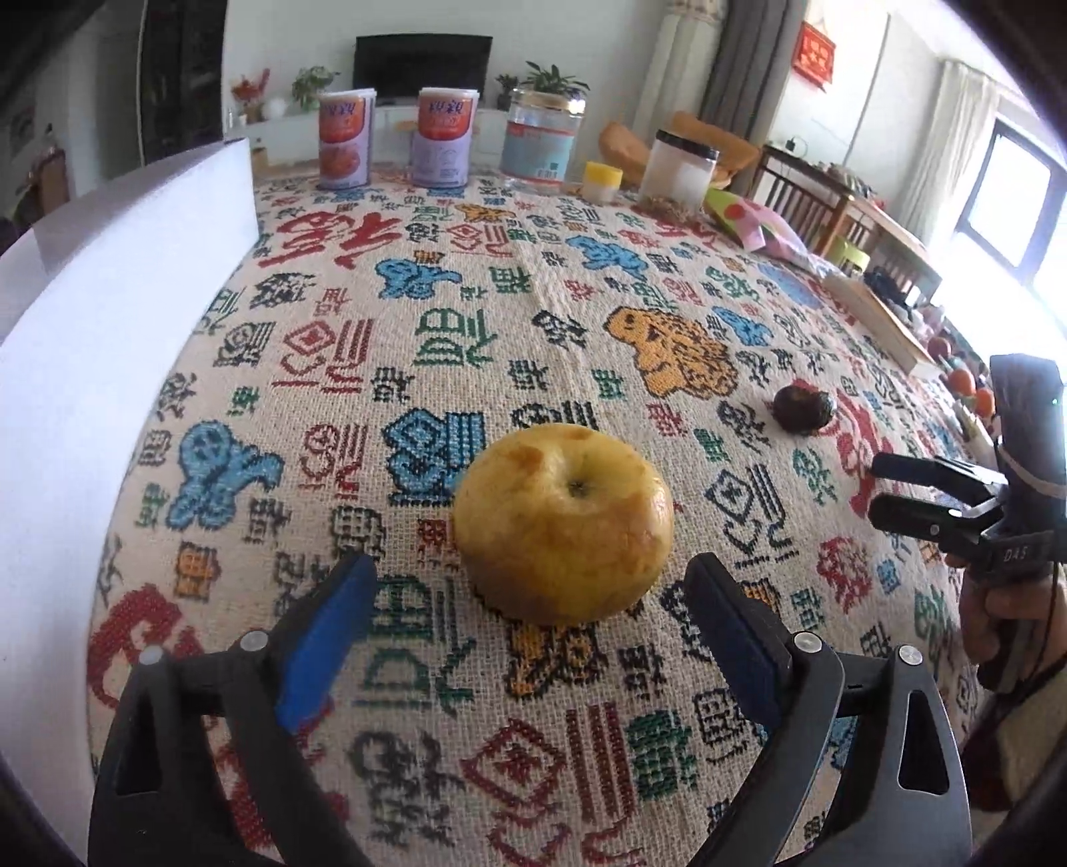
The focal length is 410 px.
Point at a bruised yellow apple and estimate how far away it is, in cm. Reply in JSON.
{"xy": [561, 516], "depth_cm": 10.5}
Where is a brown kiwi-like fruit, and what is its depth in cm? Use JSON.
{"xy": [801, 411], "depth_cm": 21.1}
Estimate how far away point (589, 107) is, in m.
2.039
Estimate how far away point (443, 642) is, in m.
0.122
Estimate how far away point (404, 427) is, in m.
0.175
